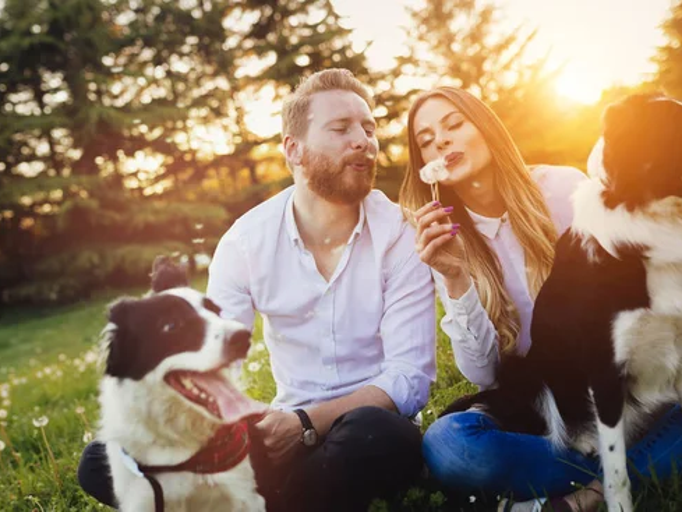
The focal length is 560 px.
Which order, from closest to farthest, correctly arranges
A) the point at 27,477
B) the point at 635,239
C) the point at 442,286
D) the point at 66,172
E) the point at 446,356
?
the point at 635,239, the point at 442,286, the point at 27,477, the point at 446,356, the point at 66,172

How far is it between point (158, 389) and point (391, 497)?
1186mm

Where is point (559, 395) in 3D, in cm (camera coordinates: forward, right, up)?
(243, 95, -60)

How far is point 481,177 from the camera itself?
3.04 meters

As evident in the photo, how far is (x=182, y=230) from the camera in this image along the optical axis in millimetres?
19779

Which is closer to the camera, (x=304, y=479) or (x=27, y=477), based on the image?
(x=304, y=479)

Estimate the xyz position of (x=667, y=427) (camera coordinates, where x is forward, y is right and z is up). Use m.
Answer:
(2.39, 1.39, -0.73)

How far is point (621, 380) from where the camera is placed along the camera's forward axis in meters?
2.10

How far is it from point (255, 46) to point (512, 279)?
1697 centimetres

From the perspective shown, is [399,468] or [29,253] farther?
[29,253]

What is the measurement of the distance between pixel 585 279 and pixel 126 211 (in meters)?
18.9

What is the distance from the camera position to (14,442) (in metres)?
4.38

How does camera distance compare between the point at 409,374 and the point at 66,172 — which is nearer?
the point at 409,374

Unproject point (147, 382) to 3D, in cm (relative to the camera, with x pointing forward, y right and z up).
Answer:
(205, -71, -47)

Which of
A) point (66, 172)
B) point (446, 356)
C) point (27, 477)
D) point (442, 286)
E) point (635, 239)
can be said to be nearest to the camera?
point (635, 239)

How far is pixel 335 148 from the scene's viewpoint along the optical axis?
2812 mm

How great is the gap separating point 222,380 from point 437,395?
1990 mm

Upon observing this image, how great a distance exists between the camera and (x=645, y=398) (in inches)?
88.2

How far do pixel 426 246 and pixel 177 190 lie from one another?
1987 centimetres

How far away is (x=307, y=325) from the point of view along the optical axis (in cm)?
284

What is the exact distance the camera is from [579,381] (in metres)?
2.31

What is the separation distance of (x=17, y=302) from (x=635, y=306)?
21847 mm

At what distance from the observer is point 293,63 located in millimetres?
17222
